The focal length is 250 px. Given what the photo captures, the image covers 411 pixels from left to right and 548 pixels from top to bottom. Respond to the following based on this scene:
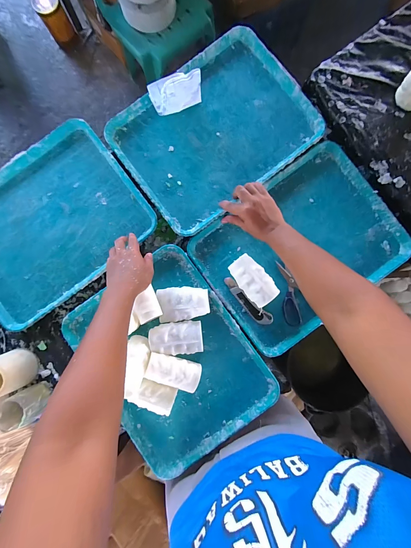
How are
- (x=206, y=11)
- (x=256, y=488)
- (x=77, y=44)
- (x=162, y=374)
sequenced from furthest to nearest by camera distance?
(x=77, y=44)
(x=206, y=11)
(x=162, y=374)
(x=256, y=488)

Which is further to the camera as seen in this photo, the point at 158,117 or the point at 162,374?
the point at 158,117

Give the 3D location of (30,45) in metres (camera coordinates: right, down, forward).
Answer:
(-0.926, -1.210, 1.332)

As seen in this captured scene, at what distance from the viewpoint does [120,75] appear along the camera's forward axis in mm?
1330

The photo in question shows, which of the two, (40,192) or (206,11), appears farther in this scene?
(206,11)

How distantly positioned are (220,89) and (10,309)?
744 mm

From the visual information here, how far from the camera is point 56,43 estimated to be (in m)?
1.379

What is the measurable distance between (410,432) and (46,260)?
714 mm

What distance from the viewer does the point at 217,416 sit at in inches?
23.12

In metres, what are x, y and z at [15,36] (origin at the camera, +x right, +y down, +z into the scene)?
(-1.027, -1.285, 1.362)

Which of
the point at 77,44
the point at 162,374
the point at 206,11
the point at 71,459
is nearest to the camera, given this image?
the point at 71,459

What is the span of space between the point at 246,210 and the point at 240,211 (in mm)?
14

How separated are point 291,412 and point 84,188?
30.50 inches

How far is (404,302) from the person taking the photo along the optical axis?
42.70 inches

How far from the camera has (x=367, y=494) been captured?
217 mm

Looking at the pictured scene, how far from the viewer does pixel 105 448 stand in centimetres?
27.3

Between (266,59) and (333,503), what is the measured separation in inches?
32.65

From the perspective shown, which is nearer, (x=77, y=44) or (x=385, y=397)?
(x=385, y=397)

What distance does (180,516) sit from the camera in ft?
1.623

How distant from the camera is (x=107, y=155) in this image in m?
0.608

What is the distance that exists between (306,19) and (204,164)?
115.3 centimetres

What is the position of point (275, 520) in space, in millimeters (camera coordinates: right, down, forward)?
(81, 284, 290)

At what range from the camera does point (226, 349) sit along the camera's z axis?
1.970 ft
